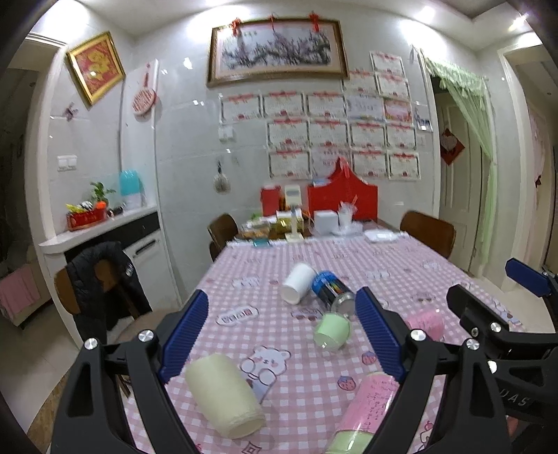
range to the spot at pixel column 249, row 222 (inches)	41.2
closer: the spot at pixel column 259, row 144 or the spot at pixel column 453, row 330	spot at pixel column 453, row 330
the spot at pixel column 375, row 94 range from camera (inches)	46.0
range to the spot at pixel column 249, row 85 (inches)	46.7
measured distance the spot at pixel column 219, row 149 to the spot at pixel column 375, row 94 (inches)	45.5
